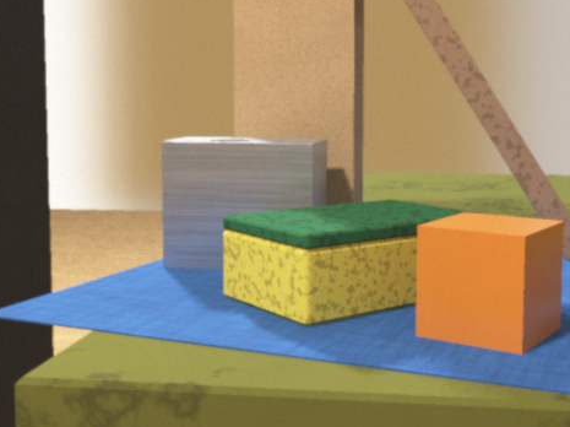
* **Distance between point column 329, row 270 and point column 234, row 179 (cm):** 11.8 cm
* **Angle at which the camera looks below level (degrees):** 8°
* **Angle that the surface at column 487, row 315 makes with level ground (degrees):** 90°
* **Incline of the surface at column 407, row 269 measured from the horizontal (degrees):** 90°
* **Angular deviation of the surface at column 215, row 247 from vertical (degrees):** 0°
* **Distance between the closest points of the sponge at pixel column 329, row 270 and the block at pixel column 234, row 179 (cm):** 1.7 cm
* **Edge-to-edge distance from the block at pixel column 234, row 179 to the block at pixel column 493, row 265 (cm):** 10.3 cm
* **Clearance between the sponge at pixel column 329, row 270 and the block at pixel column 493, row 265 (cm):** 1.9 cm
